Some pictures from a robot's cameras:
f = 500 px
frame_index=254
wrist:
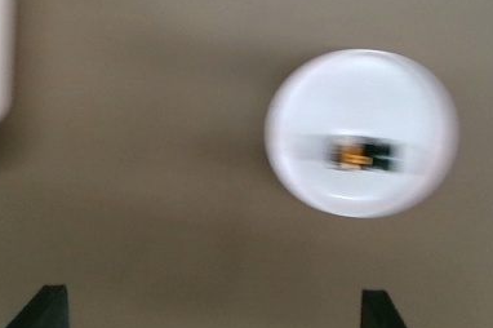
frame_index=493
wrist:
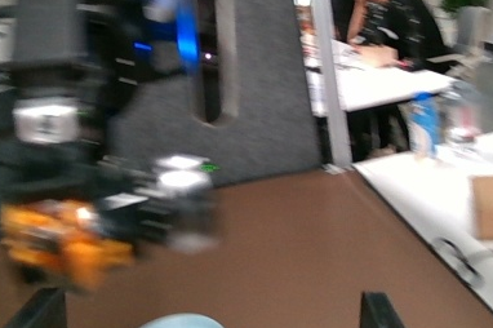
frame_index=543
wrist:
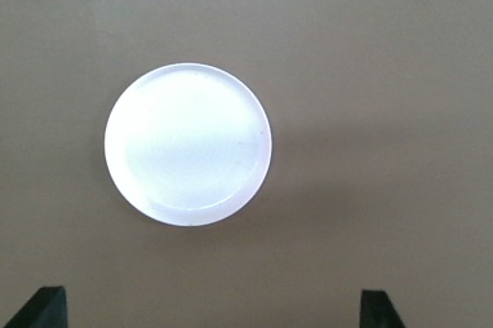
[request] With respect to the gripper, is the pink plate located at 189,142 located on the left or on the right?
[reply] left
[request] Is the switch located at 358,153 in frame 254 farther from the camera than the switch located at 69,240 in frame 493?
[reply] yes
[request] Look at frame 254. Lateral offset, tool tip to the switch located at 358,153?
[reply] 123 millimeters right
